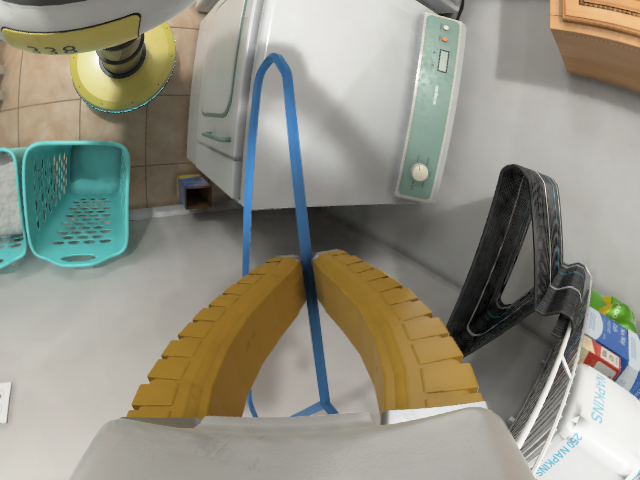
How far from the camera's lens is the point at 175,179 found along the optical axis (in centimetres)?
136.8

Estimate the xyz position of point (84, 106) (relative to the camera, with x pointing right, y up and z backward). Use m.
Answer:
(-1.095, 0.621, -0.930)

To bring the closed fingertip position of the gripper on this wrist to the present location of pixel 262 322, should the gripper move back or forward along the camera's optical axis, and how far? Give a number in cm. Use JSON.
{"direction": "back", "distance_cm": 5.0}

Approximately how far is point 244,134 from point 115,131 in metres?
0.919

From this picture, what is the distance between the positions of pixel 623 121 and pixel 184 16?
1.810 m

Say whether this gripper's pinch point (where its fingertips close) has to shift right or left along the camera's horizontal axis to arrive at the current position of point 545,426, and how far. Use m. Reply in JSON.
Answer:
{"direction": "right", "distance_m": 0.296}

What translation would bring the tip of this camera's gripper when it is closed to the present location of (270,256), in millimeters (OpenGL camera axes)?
(-181, -41, -916)

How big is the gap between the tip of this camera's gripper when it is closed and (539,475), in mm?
402

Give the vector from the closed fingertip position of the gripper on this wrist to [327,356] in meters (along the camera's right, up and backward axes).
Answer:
(0.024, -0.258, -0.488)

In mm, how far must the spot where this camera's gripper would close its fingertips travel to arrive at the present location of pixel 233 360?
82

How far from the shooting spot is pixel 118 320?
617 mm

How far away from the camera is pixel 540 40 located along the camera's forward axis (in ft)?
1.960

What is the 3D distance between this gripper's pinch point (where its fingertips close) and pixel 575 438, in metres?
0.364

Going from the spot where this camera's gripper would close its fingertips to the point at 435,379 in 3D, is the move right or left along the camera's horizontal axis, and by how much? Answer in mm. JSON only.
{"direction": "right", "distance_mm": 34}

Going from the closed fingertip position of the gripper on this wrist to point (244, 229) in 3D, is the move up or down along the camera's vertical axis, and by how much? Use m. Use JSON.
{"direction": "up", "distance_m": 0.030}

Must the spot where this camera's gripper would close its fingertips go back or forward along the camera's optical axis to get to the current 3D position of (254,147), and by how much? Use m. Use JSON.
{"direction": "forward", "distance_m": 0.049}

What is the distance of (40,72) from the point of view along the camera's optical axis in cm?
70.9

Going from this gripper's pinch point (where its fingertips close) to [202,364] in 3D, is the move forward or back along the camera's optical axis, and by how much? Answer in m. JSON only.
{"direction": "back", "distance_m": 0.089}

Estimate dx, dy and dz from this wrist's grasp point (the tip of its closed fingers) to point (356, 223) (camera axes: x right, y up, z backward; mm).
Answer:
(195, 107, -1322)

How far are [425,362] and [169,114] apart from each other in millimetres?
1526
